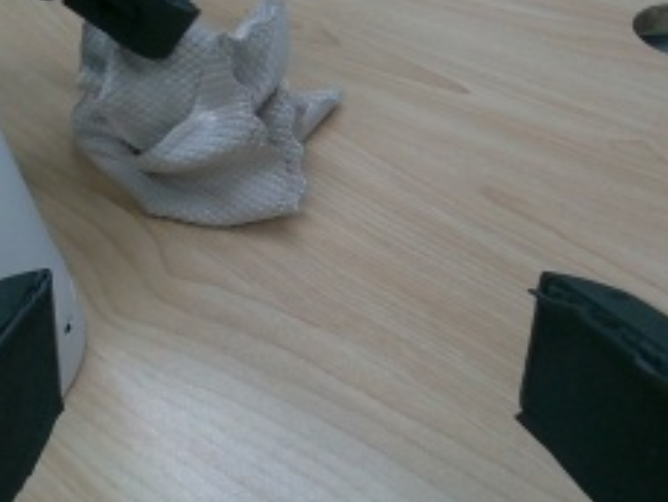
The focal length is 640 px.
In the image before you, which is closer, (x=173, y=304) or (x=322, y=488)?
(x=322, y=488)

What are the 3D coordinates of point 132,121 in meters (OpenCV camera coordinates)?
(-0.075, -0.049, 0.229)

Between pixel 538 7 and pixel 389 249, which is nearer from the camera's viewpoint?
pixel 389 249

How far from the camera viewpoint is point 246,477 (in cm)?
18.4

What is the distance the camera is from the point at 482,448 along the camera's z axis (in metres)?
0.195

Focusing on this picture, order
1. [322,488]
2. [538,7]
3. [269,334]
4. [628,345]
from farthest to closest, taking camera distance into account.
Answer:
[538,7], [269,334], [322,488], [628,345]

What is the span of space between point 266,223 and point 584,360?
0.178m

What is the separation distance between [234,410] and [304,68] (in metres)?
0.184

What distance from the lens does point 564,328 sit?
8.4 centimetres

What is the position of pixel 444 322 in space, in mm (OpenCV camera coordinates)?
(36, 24, 222)

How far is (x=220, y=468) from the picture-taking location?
0.185 m

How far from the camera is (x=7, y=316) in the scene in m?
0.075

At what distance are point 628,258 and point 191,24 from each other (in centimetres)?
17.3

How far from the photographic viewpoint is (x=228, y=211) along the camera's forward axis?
0.245 metres

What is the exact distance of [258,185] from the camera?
24.4cm

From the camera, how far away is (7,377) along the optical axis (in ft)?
0.235

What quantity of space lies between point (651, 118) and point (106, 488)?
26.4cm

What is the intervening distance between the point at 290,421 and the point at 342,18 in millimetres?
231

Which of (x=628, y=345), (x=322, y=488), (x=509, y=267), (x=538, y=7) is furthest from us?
(x=538, y=7)

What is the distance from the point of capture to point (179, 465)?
0.605 ft

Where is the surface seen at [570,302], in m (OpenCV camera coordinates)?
(0.029, 0.006, 0.084)

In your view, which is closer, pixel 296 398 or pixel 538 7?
pixel 296 398

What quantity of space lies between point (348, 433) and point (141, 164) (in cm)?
12.7
